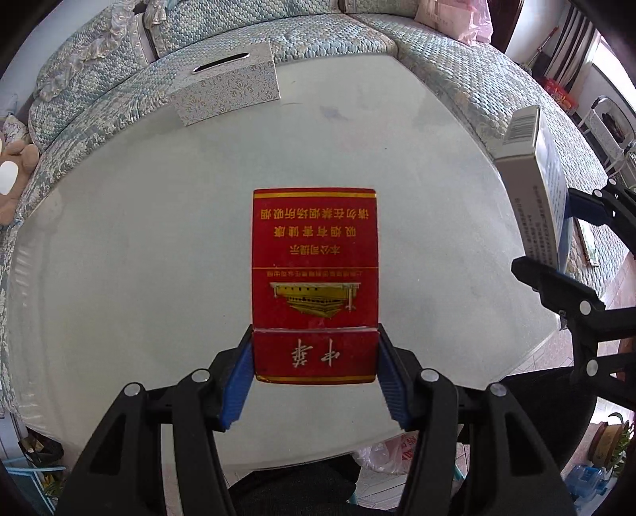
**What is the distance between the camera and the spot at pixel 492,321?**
Approximately 239 mm.

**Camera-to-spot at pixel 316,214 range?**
Approximately 104 mm.

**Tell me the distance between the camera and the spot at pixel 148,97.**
Approximately 517 mm.

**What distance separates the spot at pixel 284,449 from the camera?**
Approximately 212 mm.

